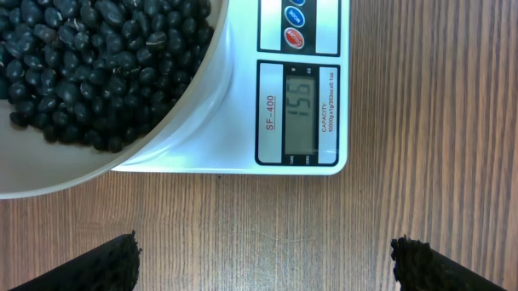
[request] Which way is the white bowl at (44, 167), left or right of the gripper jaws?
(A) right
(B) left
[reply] B
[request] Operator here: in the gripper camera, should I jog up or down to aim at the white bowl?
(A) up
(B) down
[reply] A
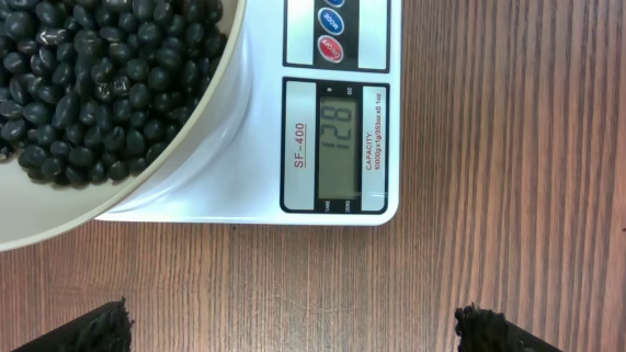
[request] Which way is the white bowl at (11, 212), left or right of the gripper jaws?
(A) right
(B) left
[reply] B
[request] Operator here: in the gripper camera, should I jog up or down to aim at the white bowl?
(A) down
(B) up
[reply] B
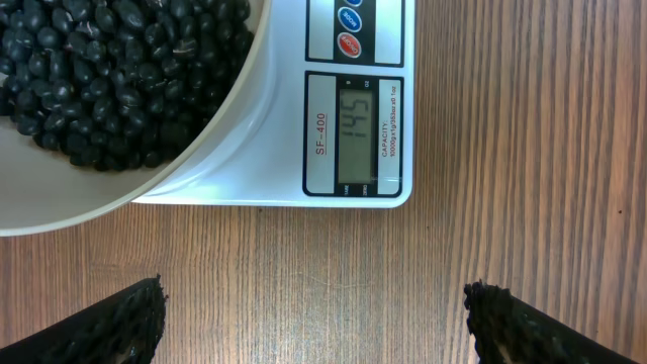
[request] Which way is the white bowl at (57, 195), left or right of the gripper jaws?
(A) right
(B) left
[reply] B
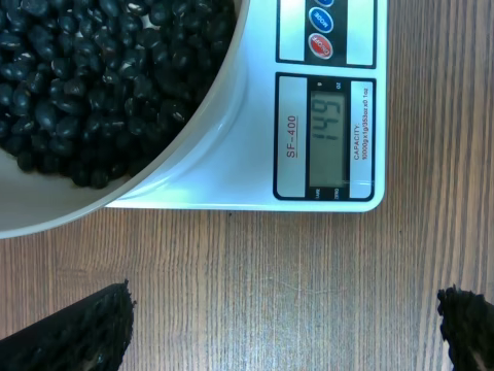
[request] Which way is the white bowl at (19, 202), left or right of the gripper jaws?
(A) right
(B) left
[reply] B
